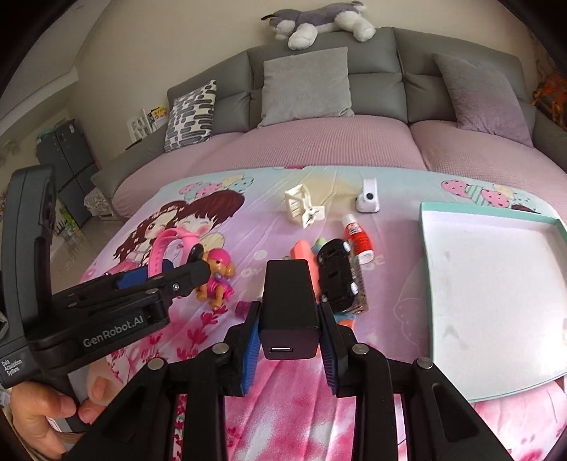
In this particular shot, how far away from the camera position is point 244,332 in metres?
0.089

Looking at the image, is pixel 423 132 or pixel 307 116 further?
pixel 307 116

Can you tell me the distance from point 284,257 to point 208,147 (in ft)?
2.855

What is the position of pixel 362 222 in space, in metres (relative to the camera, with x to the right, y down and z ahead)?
(0.103, -0.039, 0.285)

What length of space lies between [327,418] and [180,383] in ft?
0.430

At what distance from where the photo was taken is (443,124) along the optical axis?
554 mm

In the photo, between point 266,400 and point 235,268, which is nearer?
point 266,400

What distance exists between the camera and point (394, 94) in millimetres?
678

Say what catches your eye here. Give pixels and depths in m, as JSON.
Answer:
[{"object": "pink watch", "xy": [162, 246], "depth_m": 0.169}, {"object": "empty teal tray", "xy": [425, 255], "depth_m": 0.196}, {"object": "cream clip", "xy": [301, 205], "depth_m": 0.277}, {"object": "pink pup toy", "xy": [218, 279], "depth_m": 0.241}, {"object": "black charger block", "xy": [289, 301], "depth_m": 0.109}, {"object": "white gadget", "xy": [368, 197], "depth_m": 0.274}]

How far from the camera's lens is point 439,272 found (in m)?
0.196

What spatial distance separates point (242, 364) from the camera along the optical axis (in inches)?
2.81

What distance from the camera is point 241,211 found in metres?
0.367

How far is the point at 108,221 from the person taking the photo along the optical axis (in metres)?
2.060

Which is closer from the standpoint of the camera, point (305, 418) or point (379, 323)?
point (305, 418)

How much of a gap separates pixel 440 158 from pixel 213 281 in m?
0.558

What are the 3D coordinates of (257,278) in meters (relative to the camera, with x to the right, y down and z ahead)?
(-0.036, 0.034, 0.260)

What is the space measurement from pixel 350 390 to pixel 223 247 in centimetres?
28.3

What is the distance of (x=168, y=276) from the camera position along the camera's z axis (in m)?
0.122
